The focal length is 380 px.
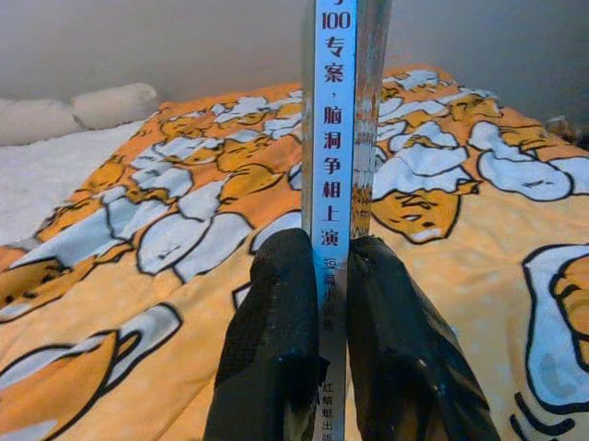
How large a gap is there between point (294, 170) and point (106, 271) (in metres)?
0.335

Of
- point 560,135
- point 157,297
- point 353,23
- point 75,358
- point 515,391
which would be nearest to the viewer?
point 353,23

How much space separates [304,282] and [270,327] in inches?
0.58

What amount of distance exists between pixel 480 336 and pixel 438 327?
0.284 meters

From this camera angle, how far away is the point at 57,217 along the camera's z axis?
0.646 meters

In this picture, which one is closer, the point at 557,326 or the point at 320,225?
the point at 320,225

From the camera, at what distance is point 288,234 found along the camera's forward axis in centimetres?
9.4

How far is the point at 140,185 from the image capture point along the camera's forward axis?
69.0 cm

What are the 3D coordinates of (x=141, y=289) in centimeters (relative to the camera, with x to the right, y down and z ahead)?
(-18.4, 8.0, 43.8)

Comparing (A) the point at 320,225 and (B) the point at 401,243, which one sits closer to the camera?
(A) the point at 320,225

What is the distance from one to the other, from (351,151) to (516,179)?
0.521 metres

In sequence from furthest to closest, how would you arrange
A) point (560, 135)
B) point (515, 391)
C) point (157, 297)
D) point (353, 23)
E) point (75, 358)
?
1. point (560, 135)
2. point (157, 297)
3. point (75, 358)
4. point (515, 391)
5. point (353, 23)

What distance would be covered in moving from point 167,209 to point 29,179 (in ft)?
1.763

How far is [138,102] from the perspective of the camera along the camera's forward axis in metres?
1.206

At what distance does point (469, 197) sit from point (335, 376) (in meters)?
0.458

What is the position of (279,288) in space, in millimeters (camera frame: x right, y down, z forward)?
(-4, 13, 74)

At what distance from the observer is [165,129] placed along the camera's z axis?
3.381ft

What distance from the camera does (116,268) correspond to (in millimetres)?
487

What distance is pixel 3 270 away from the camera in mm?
487

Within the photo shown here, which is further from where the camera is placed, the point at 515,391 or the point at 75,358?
the point at 75,358

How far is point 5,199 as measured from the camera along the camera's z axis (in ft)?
2.675

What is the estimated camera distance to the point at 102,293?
1.456 feet

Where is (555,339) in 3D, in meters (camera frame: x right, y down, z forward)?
(0.205, 0.094, 0.297)
